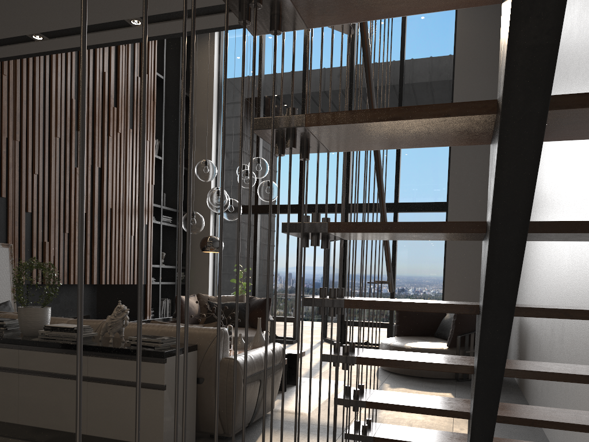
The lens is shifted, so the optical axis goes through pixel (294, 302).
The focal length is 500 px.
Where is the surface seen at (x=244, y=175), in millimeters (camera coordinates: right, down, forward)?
(-494, -1267, 4994)

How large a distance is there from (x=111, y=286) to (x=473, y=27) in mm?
6949

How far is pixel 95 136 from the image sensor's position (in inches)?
268

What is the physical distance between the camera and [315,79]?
9017mm

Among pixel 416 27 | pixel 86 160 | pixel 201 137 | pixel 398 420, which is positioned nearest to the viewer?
pixel 398 420

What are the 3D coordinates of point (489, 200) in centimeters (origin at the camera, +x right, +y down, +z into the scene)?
(45, -24, 116)

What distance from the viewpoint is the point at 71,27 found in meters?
3.05

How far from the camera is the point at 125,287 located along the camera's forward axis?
25.8 ft

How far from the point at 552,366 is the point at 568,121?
39.4 inches

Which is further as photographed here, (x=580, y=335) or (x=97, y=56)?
(x=97, y=56)

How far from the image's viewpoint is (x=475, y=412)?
5.45ft

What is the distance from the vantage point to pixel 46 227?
610 centimetres

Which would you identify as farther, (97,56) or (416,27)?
(416,27)

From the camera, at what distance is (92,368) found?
128 inches

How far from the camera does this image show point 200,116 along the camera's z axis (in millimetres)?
9468

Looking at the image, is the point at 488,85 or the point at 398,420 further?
the point at 488,85

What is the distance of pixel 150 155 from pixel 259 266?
2.75 meters

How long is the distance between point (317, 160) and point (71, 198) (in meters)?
5.87

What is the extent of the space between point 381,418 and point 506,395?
1859 mm

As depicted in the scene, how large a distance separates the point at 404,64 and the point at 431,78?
508 mm

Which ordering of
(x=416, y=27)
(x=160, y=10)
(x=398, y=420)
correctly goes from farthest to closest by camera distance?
(x=416, y=27) > (x=398, y=420) > (x=160, y=10)

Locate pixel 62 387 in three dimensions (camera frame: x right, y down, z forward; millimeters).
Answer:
(-1528, 558, 3322)

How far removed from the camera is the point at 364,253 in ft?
29.0
